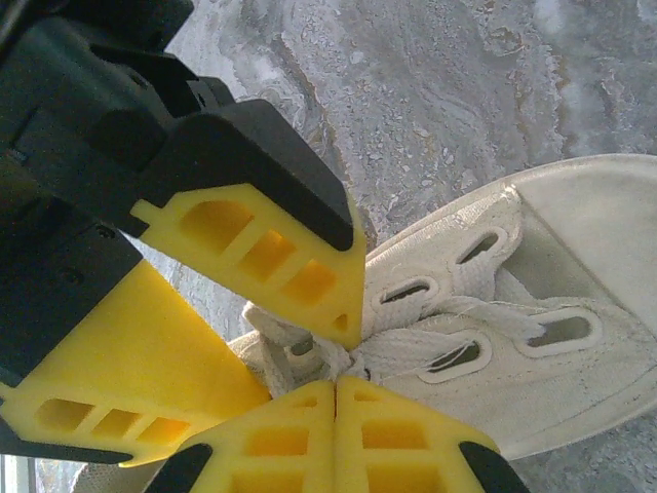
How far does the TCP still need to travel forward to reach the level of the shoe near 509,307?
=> 2.8 cm from the fingertips.
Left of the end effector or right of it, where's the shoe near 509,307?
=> My answer: right.
